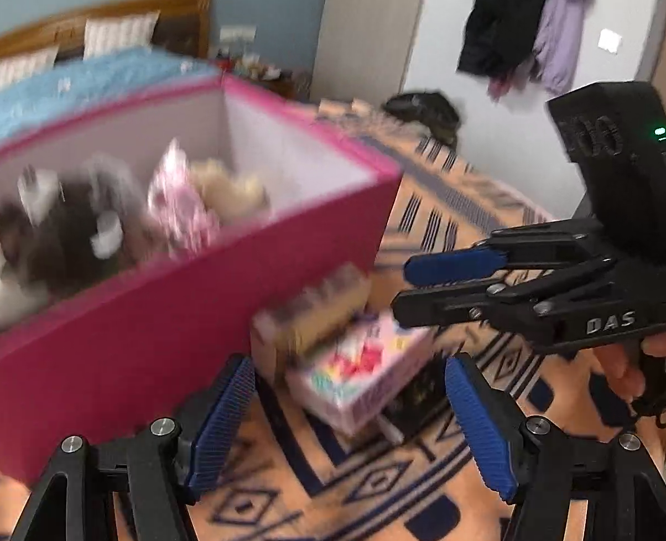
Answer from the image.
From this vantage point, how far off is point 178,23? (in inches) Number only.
55.3
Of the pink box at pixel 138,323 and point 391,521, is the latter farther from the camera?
yes
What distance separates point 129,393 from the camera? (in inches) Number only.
5.4
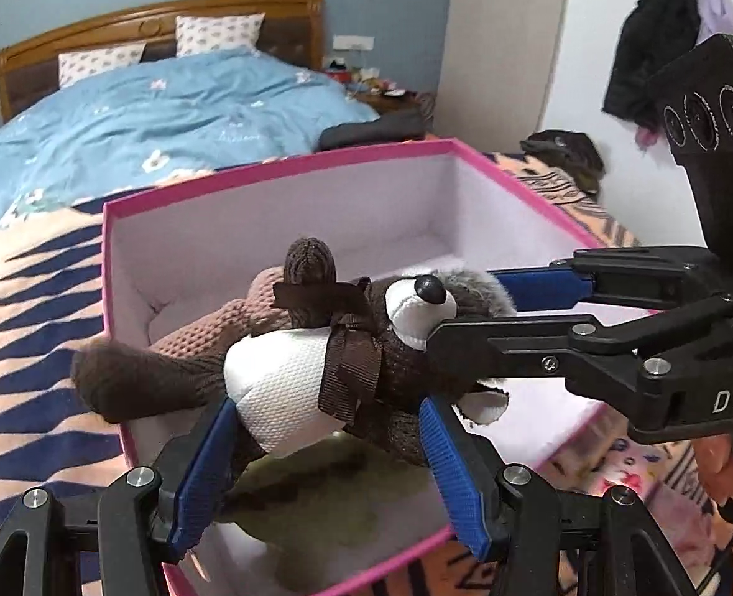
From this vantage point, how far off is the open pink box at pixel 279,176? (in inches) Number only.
10.9
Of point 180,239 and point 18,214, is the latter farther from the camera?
yes
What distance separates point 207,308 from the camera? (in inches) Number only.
11.7
